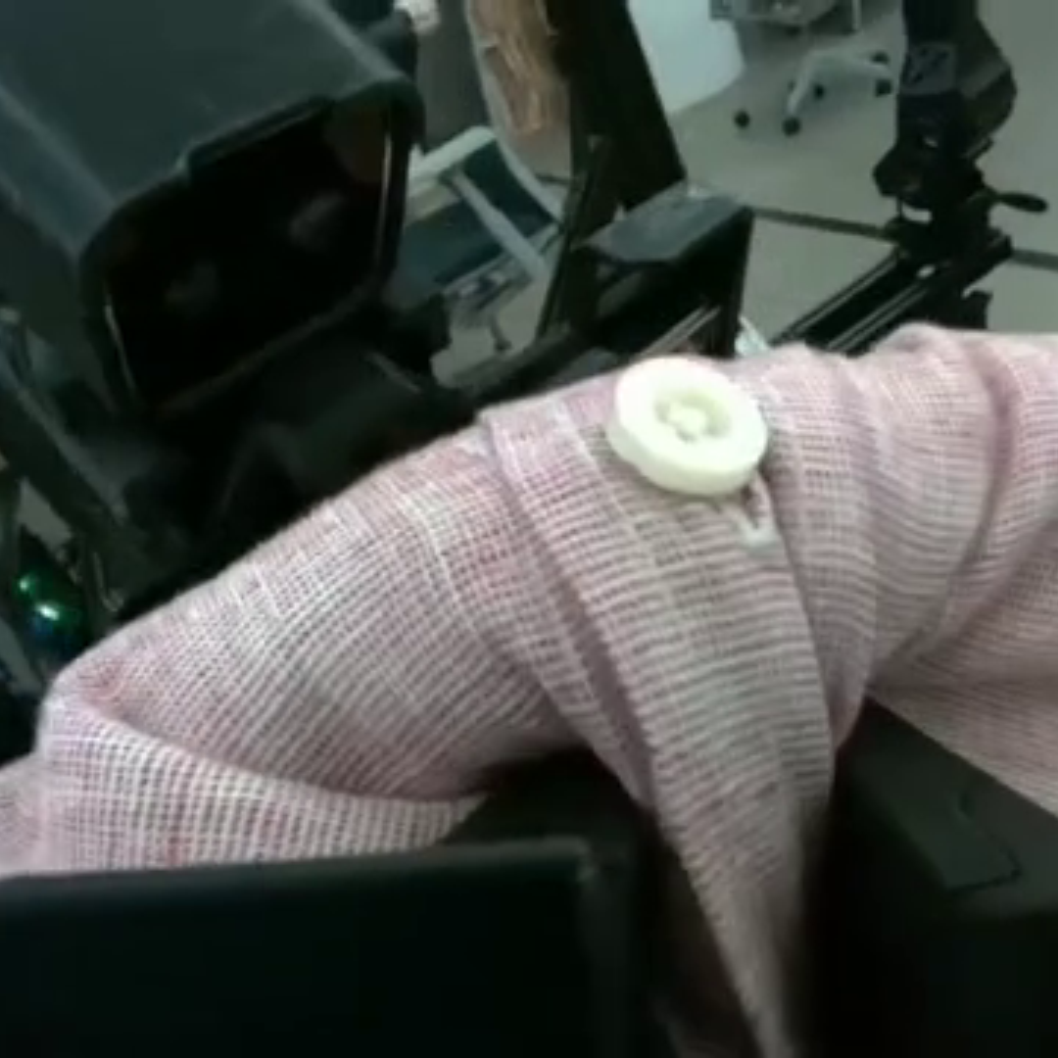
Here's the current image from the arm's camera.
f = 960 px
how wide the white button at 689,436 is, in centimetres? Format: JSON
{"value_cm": 1.2}

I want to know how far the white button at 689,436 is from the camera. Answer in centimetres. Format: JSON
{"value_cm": 7.3}

